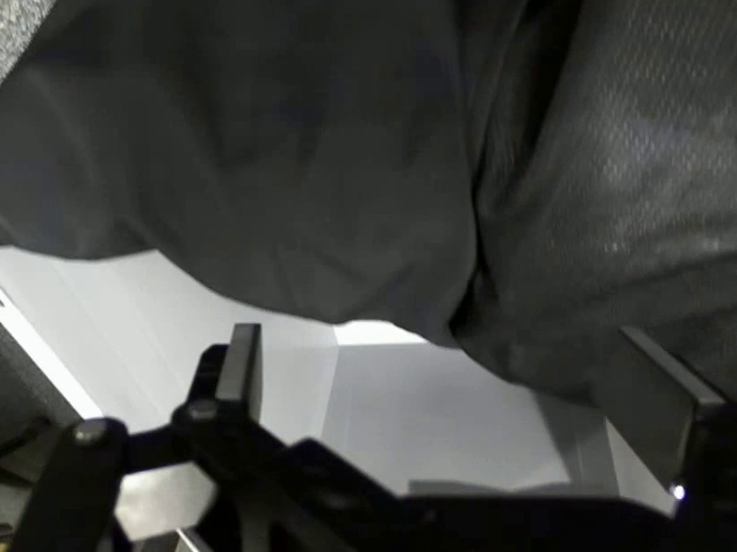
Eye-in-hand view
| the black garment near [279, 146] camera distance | 23.2 centimeters |
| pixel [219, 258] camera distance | 25.0 centimeters |
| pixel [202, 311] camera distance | 52.1 centimeters |
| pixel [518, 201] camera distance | 21.7 centimeters |
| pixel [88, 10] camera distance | 24.1 centimeters |
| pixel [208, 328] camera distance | 52.6 centimeters |
